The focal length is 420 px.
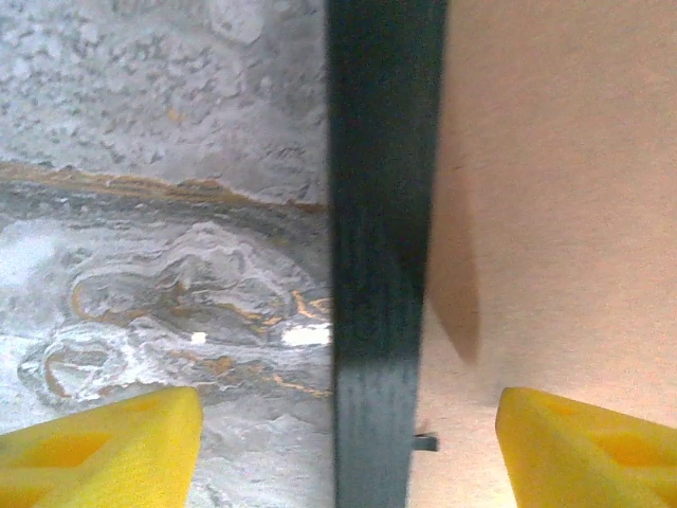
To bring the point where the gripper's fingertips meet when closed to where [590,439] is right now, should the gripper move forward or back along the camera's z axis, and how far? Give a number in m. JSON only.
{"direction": "back", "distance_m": 0.026}

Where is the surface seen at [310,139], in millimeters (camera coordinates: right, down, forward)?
(-7, -25, 91)

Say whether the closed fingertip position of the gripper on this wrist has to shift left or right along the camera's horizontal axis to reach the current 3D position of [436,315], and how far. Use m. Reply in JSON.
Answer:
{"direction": "right", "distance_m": 0.023}

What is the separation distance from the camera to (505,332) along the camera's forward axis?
0.367ft

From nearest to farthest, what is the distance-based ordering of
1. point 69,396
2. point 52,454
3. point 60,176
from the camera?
point 52,454, point 60,176, point 69,396

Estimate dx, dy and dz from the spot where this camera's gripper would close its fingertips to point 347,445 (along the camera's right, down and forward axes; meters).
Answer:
(0.000, 0.014, 0.013)

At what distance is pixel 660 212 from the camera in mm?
100

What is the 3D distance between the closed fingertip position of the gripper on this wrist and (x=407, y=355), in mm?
18

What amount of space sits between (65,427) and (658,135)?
13.4cm

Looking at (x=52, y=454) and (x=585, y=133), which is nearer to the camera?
(x=52, y=454)

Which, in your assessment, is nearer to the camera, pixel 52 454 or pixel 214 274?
pixel 52 454

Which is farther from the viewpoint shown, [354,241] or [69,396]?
[69,396]

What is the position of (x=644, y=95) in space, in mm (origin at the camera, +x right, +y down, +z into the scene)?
(65, -35, 89)

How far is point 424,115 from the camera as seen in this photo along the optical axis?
79 millimetres

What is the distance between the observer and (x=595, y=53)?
0.280 feet

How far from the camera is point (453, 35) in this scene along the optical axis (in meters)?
0.082

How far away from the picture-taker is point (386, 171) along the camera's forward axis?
0.082 metres

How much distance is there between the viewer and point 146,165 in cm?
9.1

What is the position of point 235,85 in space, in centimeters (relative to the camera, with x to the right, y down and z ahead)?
(-2.3, -3.5, 8.6)

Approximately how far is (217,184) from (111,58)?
0.032 metres

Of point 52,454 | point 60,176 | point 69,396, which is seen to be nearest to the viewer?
point 52,454

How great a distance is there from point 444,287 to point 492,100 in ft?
0.148

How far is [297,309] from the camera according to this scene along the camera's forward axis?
4.23 inches

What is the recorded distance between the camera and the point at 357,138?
0.259 feet

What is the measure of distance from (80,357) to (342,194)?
84 mm

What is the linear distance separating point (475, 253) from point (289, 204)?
0.154 feet

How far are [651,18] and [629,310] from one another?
0.070 m
